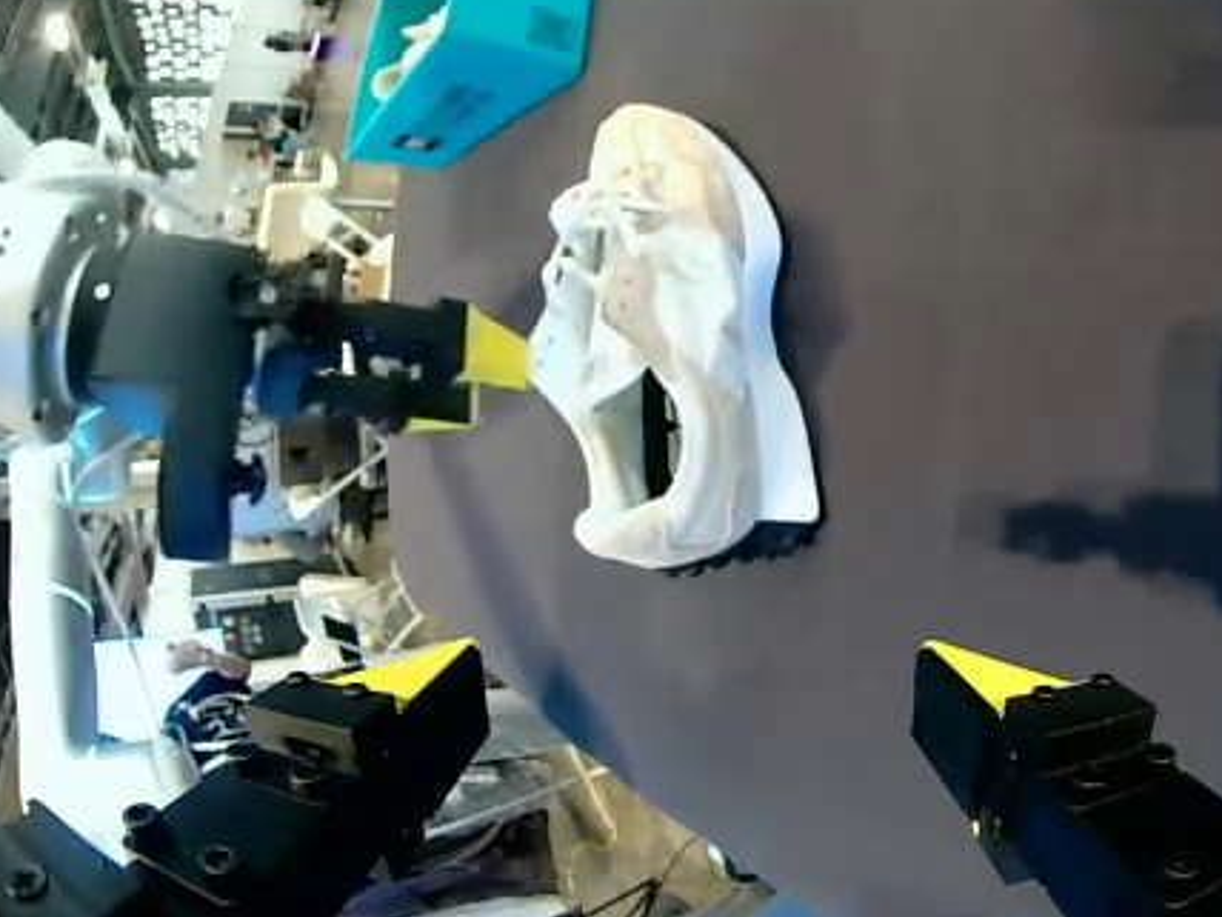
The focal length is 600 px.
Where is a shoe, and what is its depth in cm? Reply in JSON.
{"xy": [658, 275], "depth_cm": 27.8}
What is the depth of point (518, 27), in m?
0.412
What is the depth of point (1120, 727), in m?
0.062
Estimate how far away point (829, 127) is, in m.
0.302
